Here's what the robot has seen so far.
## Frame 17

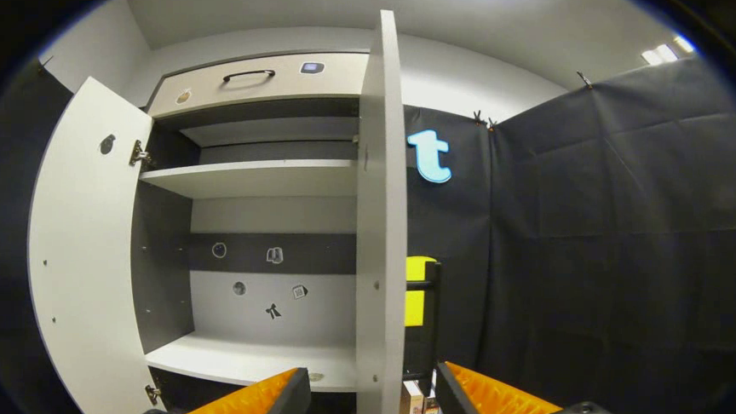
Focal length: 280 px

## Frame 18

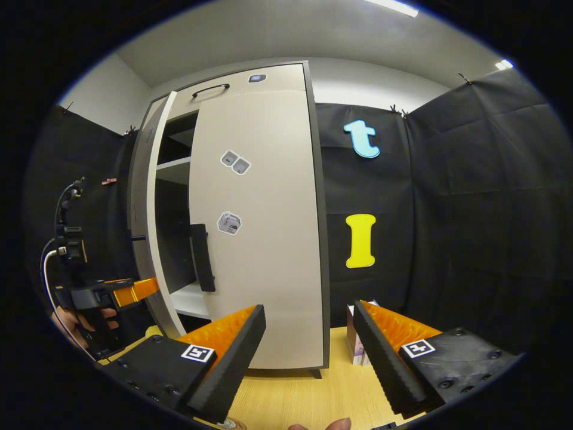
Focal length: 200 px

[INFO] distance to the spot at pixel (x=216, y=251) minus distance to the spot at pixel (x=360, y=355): -80 millimeters
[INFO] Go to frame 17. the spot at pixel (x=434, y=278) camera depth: 204 millimeters
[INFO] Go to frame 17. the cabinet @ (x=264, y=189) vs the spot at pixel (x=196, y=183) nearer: the spot at pixel (x=196, y=183)
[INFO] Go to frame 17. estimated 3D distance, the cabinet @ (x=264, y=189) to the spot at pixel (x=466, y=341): 1075 millimeters
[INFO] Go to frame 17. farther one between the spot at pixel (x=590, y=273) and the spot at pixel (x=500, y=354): the spot at pixel (x=500, y=354)
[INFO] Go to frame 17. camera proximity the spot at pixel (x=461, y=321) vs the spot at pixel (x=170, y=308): the spot at pixel (x=170, y=308)
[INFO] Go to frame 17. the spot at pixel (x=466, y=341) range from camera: 1023 millimeters
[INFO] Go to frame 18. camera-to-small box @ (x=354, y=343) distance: 444 millimeters
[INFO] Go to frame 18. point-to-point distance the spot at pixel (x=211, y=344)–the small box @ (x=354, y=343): 580 millimeters
